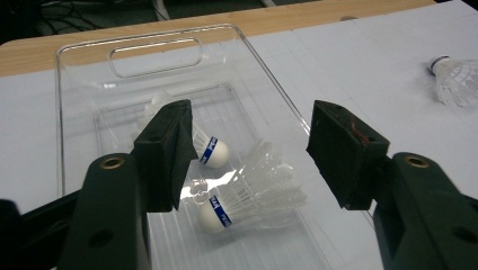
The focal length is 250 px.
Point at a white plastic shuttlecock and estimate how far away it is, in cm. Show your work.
Pixel: (456, 72)
Opposite edges: (453, 60), (453, 105)
Size in the image = 105 - 60 = 45 px
Physical size ≈ 5.9 cm
Depth = focal length * physical size / size in the image = 250 * 5.9 / 45 = 32.8 cm
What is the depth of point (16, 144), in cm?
22.6
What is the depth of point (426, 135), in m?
0.287
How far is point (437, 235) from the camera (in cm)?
5.0
